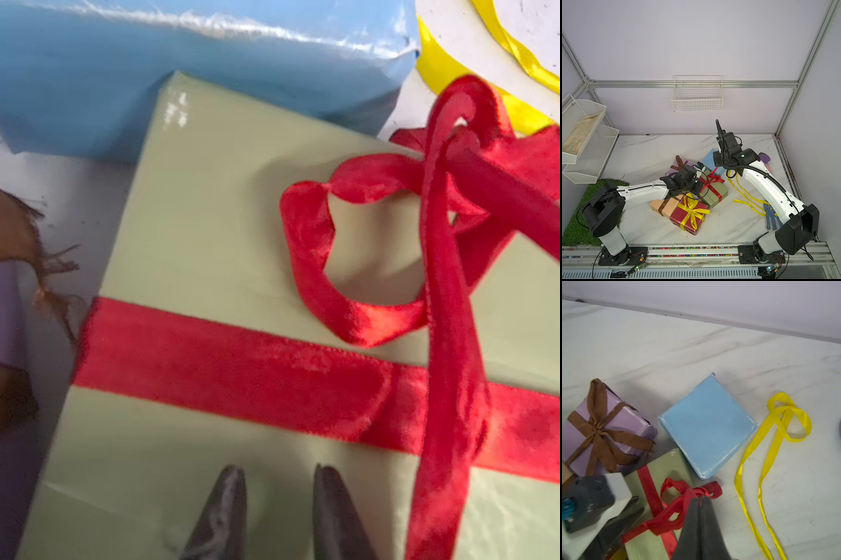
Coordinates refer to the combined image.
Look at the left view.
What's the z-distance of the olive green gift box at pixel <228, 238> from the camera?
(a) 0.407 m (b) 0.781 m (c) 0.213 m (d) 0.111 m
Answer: d
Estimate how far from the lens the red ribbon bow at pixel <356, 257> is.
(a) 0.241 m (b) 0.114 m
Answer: b
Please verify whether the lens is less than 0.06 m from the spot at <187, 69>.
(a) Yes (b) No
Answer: b
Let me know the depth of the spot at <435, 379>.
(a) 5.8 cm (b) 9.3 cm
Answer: b
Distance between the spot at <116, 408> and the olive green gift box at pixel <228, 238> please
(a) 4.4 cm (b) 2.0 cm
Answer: a
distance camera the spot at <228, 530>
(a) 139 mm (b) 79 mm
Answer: b
